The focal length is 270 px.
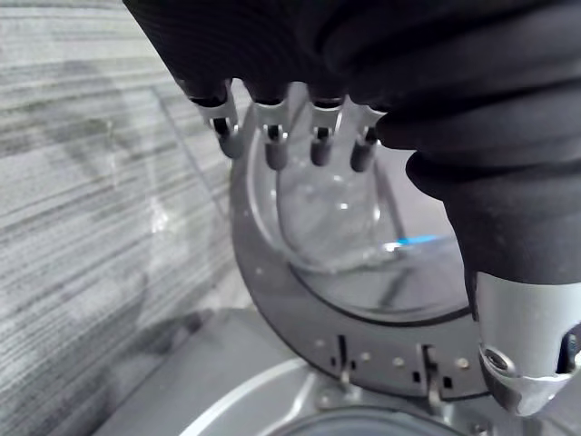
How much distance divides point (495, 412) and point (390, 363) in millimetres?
77

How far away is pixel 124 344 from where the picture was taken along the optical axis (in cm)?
47.0

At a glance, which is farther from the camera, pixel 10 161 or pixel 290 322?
pixel 10 161

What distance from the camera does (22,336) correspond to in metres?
0.372

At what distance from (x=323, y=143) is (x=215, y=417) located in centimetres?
32.3

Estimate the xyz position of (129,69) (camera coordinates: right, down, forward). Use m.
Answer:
(-0.339, -0.318, 0.548)

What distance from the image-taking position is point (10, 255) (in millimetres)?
375

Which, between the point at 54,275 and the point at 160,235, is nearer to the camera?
the point at 54,275

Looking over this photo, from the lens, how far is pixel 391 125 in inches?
2.61

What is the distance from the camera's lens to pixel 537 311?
0.220 ft

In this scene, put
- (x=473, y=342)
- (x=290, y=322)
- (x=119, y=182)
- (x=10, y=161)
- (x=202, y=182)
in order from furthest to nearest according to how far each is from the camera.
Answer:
(x=202, y=182) > (x=119, y=182) > (x=10, y=161) > (x=290, y=322) > (x=473, y=342)

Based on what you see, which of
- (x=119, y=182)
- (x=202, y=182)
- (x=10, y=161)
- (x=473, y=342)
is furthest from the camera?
(x=202, y=182)

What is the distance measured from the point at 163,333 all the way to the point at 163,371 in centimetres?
8.3

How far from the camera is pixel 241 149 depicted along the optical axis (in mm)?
157

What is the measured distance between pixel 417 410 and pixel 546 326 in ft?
0.681

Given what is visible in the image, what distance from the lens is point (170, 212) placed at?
0.573 metres

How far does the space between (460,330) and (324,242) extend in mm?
136

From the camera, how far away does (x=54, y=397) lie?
0.388m

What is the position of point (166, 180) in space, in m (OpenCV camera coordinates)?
(-0.278, -0.101, 0.576)

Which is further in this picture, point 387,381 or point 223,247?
point 223,247

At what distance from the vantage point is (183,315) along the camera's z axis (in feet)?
1.840

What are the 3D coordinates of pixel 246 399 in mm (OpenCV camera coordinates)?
(-61, 196, 318)

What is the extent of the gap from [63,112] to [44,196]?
14.7cm
